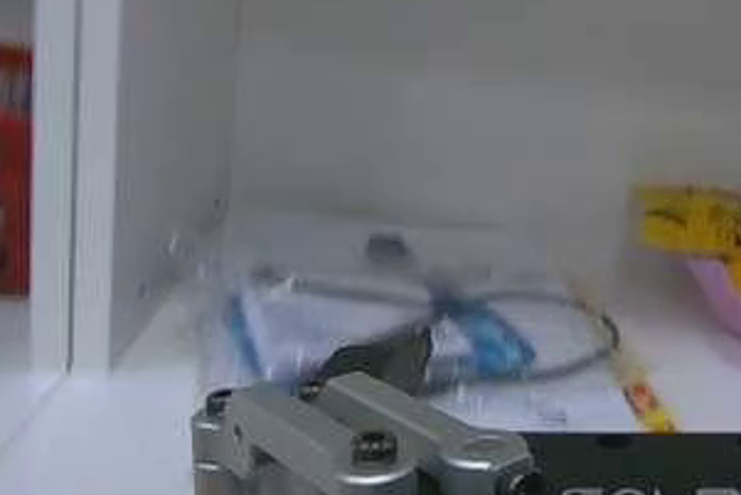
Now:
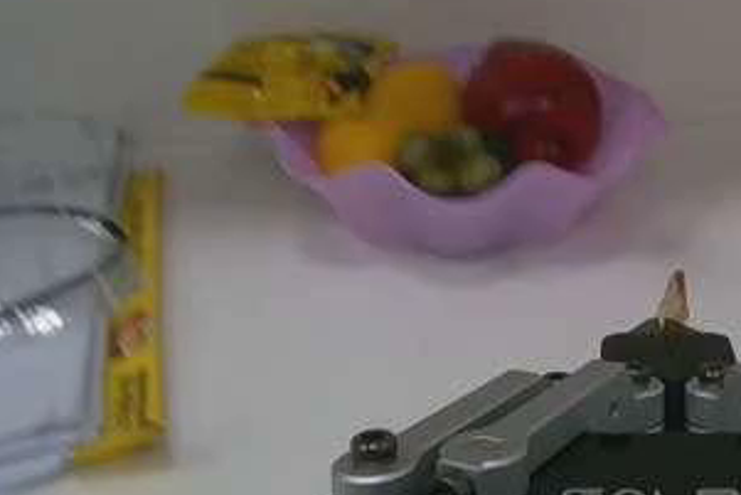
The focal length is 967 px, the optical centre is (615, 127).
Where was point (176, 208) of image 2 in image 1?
[610, 309]
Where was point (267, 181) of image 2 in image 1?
[657, 297]
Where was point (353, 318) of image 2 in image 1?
out of view
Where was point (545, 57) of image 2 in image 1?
out of view
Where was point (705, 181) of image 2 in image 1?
out of view
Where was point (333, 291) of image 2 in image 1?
out of view
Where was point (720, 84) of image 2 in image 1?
out of view
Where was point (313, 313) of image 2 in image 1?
out of view
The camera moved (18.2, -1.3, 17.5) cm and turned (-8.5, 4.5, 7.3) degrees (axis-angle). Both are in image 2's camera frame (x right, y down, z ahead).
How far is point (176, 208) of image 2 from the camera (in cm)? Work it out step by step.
In image 1: (610, 309)
Lens distortion: small
Without the rotation = (610, 309) rotated by (8.5, -4.5, -7.3) degrees = (548, 168)
Parallax in x = 548 - 176 = 372 px
Pixels from centre = 548 - 615 = -67 px
Depth = (focal length * move right - pixels from centre * move ahead) / parallax = (967 * 18.2 - (-67) * 17.5) / 372 = (17599.4 - (-1172.5)) / 372 = 18771.9 / 372 = 50.5 cm
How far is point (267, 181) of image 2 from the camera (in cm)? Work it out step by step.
In image 1: (657, 297)
Lens distortion: small
Without the rotation = (657, 297) rotated by (8.5, -4.5, -7.3) degrees = (593, 150)
Parallax in x = 593 - 267 = 326 px
Pixels from centre = 593 - 615 = -22 px
Depth = (focal length * move right - pixels from centre * move ahead) / parallax = (967 * 18.2 - (-22) * 17.5) / 326 = (17599.4 - (-385)) / 326 = 17984.4 / 326 = 55.2 cm
